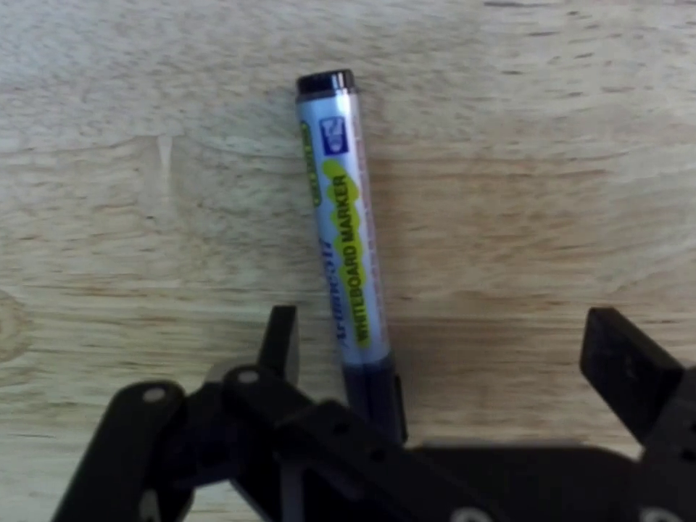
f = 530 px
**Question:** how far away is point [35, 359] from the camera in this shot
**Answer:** 0.193 metres.

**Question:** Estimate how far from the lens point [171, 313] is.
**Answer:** 0.187 metres.

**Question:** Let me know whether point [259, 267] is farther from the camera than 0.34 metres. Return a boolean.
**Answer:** False

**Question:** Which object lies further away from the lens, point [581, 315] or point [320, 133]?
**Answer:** Point [581, 315].

